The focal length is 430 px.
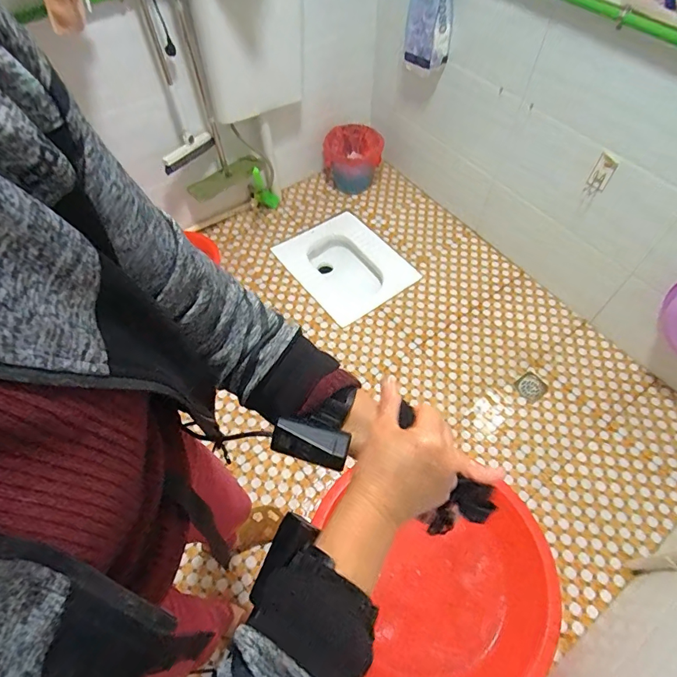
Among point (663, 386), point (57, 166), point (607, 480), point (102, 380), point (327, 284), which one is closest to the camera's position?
point (57, 166)

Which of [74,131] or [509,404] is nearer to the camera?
[74,131]

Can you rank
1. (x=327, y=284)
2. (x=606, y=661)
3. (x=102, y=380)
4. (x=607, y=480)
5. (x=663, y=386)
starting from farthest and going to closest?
(x=327, y=284) > (x=663, y=386) > (x=607, y=480) > (x=606, y=661) > (x=102, y=380)

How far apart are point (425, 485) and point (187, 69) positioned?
151.8cm

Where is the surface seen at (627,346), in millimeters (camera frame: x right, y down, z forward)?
(1034, 30, 1541)

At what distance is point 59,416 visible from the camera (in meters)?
0.205

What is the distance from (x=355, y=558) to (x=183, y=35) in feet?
5.044

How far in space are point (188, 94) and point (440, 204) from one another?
1101mm

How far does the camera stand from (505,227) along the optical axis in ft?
5.699

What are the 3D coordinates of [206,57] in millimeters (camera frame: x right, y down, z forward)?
(-416, -885, 1358)

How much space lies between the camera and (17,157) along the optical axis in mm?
190

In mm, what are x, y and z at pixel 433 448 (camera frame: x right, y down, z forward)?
(75, 86, 339)

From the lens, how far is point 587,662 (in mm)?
1045

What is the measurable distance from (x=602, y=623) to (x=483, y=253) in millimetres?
1305

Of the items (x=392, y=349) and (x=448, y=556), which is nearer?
(x=448, y=556)

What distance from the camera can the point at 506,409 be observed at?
1432 millimetres

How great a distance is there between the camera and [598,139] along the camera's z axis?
127.9cm

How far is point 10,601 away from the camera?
0.171 m

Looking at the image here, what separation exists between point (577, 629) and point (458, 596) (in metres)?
0.303

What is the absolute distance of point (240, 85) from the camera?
141.7 cm

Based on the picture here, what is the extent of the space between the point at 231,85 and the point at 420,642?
172.4 cm

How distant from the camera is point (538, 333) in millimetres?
1606

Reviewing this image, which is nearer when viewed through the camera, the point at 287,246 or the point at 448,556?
the point at 448,556
